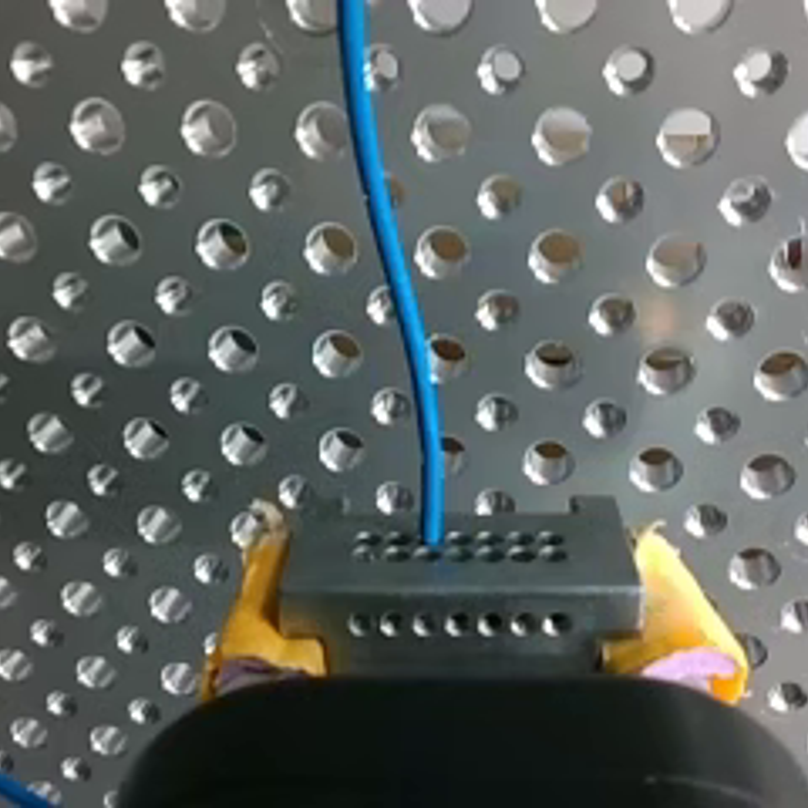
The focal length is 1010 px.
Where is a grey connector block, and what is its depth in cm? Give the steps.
Position in the image: (499, 604)
Endpoints: (281, 587), (637, 587)
Size in the image = 637 − 281 = 356 px
Physical size ≈ 4.0 cm
Distance from the camera = focal length × physical size / size in the image = 1010 × 4.0 / 356 = 11.3 cm
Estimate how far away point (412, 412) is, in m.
0.192
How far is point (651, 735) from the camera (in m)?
0.077
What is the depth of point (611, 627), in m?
0.113
